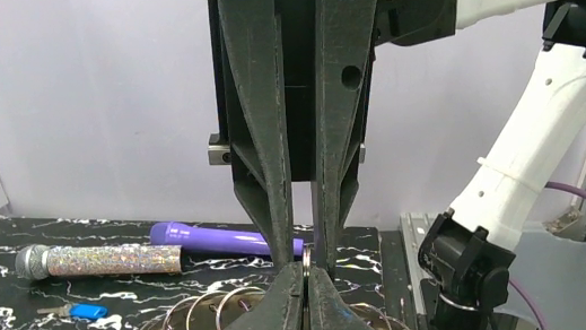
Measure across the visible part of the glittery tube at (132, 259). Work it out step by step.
Real size ≈ 18.7 cm
Endpoints: (45, 261), (180, 259)
Size in the image = √((180 − 45)² + (261 − 259)²) = 135 px
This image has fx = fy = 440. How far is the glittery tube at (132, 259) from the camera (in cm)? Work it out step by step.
Depth = focal length × real size ÷ size in the image = 440 × 18.7 ÷ 135 = 60.9 cm
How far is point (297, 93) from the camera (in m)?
0.20
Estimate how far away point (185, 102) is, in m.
0.70
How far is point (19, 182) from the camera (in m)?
0.82
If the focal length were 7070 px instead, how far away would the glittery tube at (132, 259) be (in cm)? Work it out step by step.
Depth = focal length × real size ÷ size in the image = 7070 × 18.7 ÷ 135 = 979.3 cm
